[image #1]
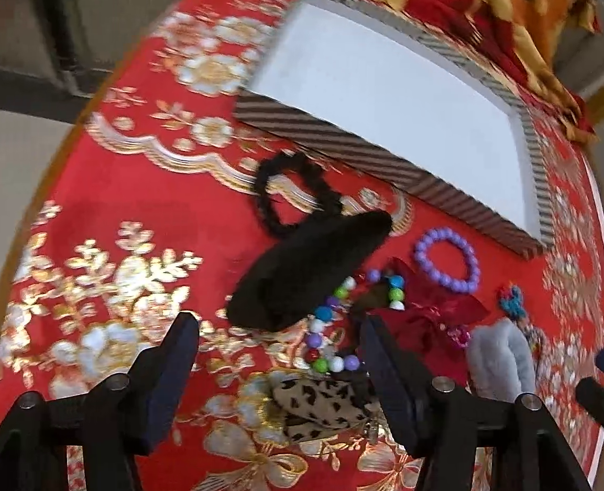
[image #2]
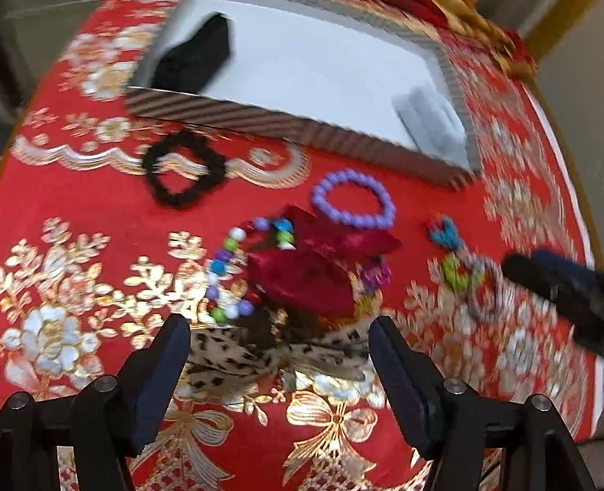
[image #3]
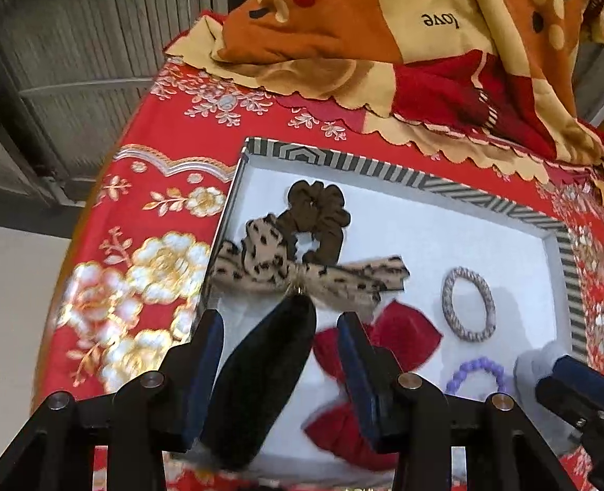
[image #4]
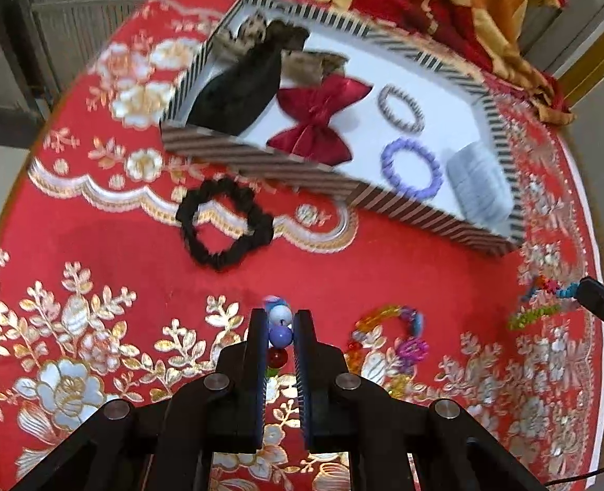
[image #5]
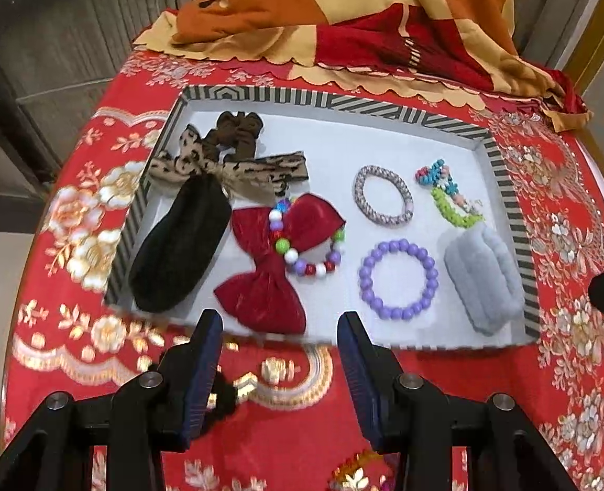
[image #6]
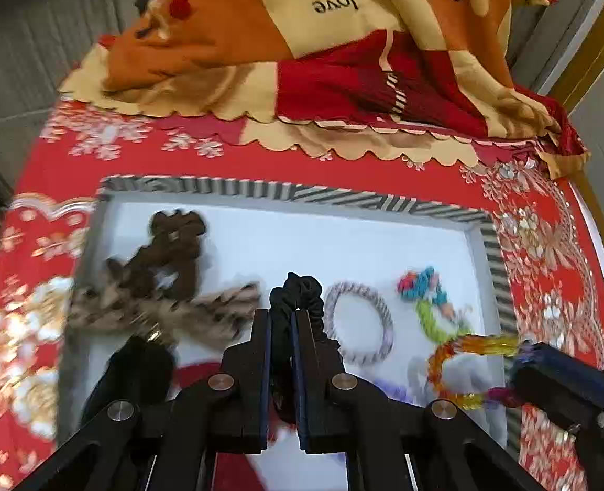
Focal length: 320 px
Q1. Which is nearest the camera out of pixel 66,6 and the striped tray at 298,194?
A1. The striped tray at 298,194

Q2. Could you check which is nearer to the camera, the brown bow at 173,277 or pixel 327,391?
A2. Pixel 327,391

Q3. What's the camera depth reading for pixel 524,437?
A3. About 8.4 inches

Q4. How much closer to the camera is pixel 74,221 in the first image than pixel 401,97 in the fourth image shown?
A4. 5.9 inches

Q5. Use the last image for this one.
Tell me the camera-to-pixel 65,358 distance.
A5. About 6.2 inches

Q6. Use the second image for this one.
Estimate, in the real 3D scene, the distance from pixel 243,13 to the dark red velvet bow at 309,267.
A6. About 13.0 inches

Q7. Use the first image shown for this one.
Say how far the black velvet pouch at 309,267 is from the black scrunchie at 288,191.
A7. About 2.9 inches

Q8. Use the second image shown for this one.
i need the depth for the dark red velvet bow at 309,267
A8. About 7.3 inches

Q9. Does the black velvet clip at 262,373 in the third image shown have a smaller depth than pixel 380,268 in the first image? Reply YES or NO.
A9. YES

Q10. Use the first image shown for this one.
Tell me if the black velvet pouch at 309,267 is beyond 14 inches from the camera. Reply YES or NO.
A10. NO

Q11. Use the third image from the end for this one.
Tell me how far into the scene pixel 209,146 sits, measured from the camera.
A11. About 8.4 inches

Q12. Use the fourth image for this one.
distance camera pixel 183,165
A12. About 8.9 inches

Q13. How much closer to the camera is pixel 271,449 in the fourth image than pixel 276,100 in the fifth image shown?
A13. 4.7 inches

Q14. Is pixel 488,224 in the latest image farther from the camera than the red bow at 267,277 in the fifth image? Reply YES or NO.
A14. YES

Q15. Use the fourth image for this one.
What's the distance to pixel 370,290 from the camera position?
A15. About 9.3 inches

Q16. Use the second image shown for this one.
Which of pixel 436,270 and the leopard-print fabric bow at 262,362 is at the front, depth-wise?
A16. The leopard-print fabric bow at 262,362

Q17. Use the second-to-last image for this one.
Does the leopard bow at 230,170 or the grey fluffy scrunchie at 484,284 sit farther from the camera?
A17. The leopard bow

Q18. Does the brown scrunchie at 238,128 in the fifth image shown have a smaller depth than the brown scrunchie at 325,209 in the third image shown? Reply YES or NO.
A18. NO

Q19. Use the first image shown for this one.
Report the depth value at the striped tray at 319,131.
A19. About 8.6 inches

